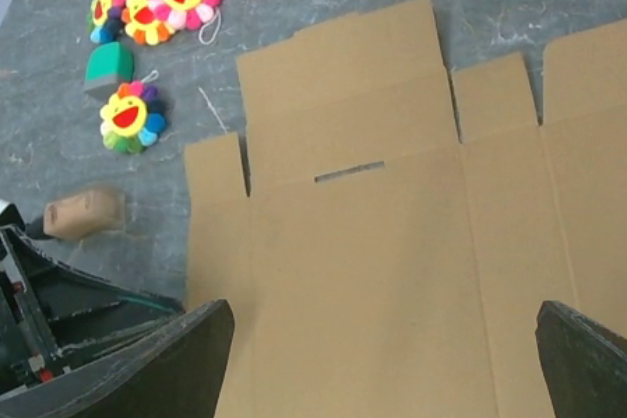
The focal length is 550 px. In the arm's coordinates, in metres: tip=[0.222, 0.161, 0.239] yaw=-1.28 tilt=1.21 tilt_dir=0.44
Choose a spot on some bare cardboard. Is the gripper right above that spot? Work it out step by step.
Bare cardboard: pixel (394, 249)
Going straight down, the gripper lands at: (511, 371)
Error right in the image: about -0.078 m
Error up in the image: about 0.089 m
Image right, in the arm's axes = (cos(yaw), sin(yaw)) = (cos(-1.28), sin(-1.28)) = (0.287, -0.958)
Image up, in the arm's axes = (-sin(yaw), cos(yaw)) = (0.958, 0.287)
Move = error right * image right + error up * image up = -0.078 * (0.287, -0.958) + 0.089 * (0.958, 0.287) = (0.063, 0.100) m
Goal = tip + move = (0.222, 0.161) + (0.063, 0.100) = (0.285, 0.261) m
Length of the move = sqrt(0.063^2 + 0.100^2) = 0.118 m
Lined up (within 0.02 m)? 0.118 >= 0.02, so no
